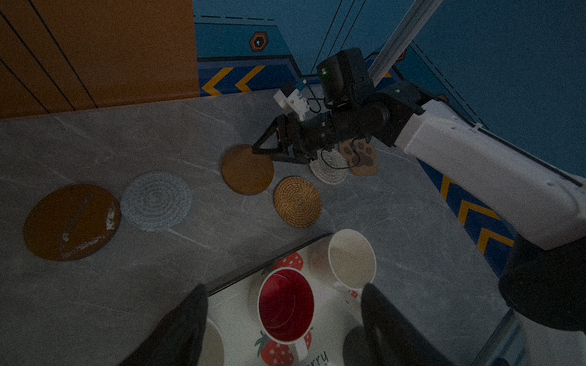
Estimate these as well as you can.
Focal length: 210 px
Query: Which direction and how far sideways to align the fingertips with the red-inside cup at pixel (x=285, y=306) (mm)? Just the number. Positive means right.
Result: +3
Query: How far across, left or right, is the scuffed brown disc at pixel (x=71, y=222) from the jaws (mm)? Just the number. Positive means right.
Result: -315
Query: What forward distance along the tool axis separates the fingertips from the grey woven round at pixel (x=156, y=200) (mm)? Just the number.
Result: 243
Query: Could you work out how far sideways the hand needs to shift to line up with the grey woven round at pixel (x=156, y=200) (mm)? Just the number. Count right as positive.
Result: -220
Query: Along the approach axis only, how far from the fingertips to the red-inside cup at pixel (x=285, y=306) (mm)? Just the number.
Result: 156
